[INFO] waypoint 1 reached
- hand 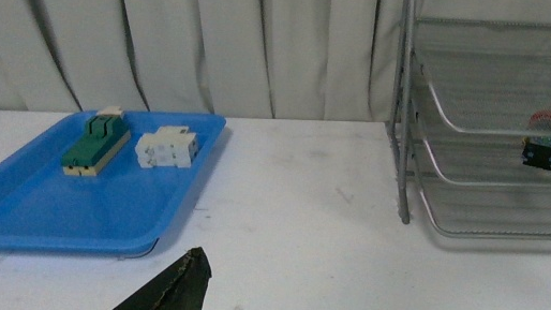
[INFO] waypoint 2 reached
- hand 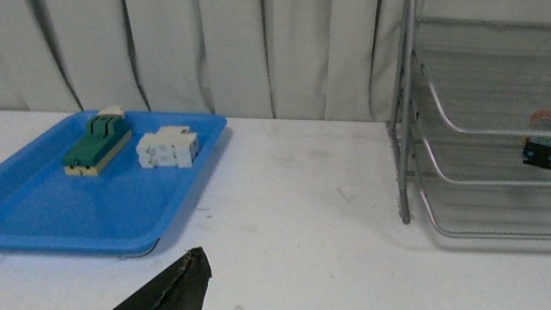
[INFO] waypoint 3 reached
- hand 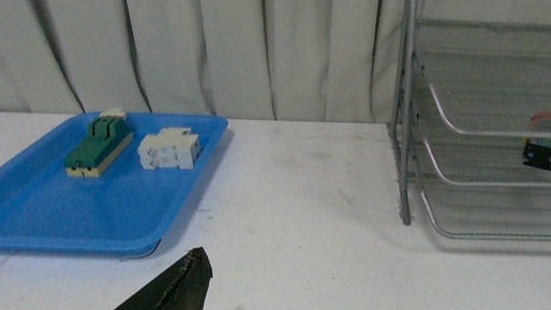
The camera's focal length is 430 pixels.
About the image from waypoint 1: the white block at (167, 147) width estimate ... 3 inches
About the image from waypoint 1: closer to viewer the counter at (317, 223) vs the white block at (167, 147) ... The counter
